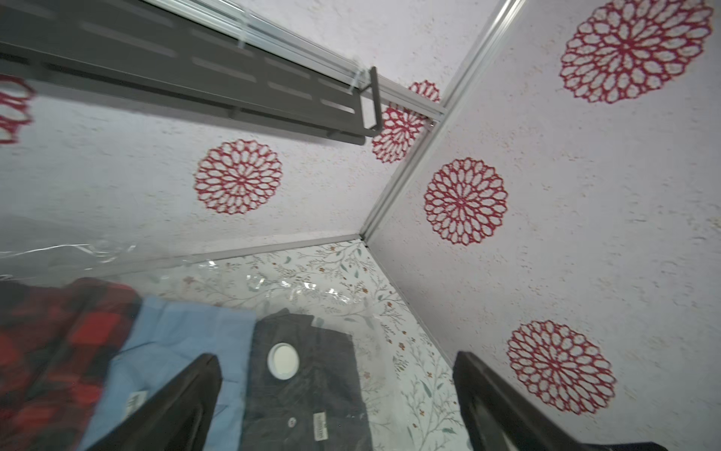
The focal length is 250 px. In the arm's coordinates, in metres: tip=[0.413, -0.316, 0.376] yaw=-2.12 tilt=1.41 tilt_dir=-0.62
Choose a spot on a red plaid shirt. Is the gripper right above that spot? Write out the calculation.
Red plaid shirt: pixel (64, 327)
Spot straight below the gripper: below the image
Offset right in the image ≈ -0.250 m
Offset up in the image ≈ 0.140 m
Image right, in the arm's axes = (cos(yaw), sin(yaw)) = (cos(-2.12), sin(-2.12)) = (-0.522, -0.853)
Image up, in the arm's axes = (-sin(yaw), cos(yaw)) = (0.853, -0.522)
Move = offset right * image right + offset up * image up = -0.250 * (-0.522, -0.853) + 0.140 * (0.853, -0.522) = (0.250, 0.140) m
Goal = tip + move = (0.413, -0.316) + (0.250, 0.140) = (0.663, -0.176) m
Length of the move = sqrt(0.250^2 + 0.140^2) = 0.287 m
Lined up (within 0.02 m)? 0.287 >= 0.02, so no
